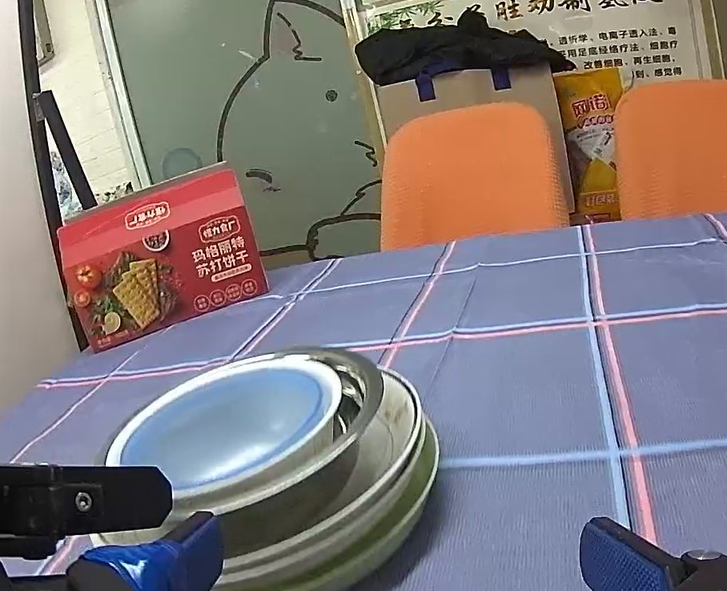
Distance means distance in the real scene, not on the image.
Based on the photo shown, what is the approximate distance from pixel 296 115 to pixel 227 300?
1.168m

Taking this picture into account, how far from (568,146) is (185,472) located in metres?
1.315

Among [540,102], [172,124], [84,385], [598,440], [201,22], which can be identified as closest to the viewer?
[598,440]

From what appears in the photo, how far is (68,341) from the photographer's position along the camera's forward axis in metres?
0.911

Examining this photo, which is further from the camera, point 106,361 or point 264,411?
point 106,361

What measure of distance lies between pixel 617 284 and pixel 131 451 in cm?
39.4

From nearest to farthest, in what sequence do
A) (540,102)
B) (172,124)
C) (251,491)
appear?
(251,491)
(540,102)
(172,124)

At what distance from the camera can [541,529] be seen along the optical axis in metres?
0.233

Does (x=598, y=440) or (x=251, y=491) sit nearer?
(x=251, y=491)

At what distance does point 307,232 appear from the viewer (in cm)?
185.7

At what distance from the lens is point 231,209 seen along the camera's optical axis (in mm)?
678

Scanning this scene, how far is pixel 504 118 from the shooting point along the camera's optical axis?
3.515 feet

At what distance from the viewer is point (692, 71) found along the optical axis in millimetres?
1312

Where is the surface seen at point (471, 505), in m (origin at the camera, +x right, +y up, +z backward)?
(0.050, -0.097, -0.261)

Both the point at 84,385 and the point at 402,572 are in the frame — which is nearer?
the point at 402,572

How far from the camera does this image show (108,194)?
6.647ft

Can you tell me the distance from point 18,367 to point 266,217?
3.779 feet

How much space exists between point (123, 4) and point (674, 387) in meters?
2.052

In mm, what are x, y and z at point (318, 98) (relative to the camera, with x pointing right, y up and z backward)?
(-137, 579, -1690)

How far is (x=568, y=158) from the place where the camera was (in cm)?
136.0

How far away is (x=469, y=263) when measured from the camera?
62.0 centimetres

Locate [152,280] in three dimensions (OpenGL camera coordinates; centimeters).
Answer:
(-24.5, 2.2, -66.7)

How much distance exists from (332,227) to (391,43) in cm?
62.2
